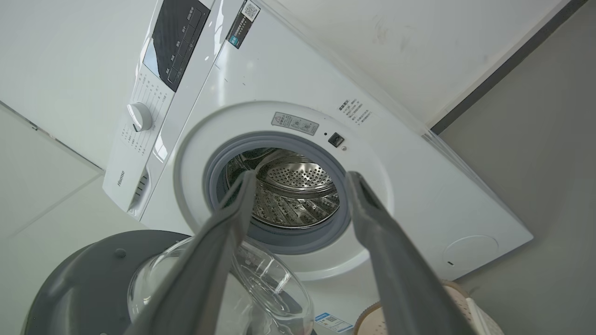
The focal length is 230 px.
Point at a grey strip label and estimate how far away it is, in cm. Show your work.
Location: (284, 120)
Opposite edges: (273, 117), (316, 129)
Size in pixels = sqrt((316 - 273)^2 + (129 - 117)^2) = 45 px
Real size: about 8.1 cm
Depth = focal length * real size / size in pixels = 230 * 8.1 / 45 = 41.4 cm
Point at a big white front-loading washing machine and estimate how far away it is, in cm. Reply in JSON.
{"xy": [251, 105], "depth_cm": 40.9}
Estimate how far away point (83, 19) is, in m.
0.837
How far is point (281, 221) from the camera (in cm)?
71.0
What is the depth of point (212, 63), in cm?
37.3
